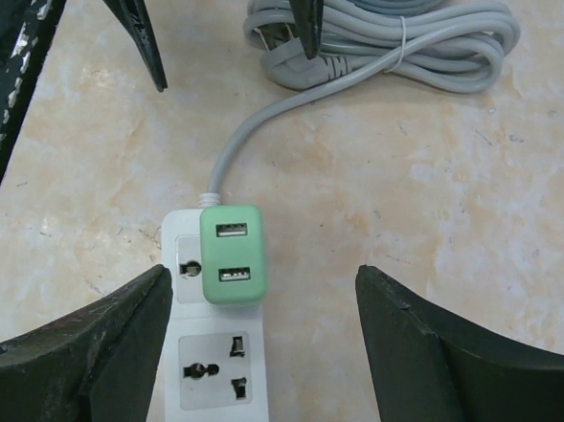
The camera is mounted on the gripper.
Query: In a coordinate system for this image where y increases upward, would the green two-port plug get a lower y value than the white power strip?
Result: No.
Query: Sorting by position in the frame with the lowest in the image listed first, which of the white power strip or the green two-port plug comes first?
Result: The white power strip.
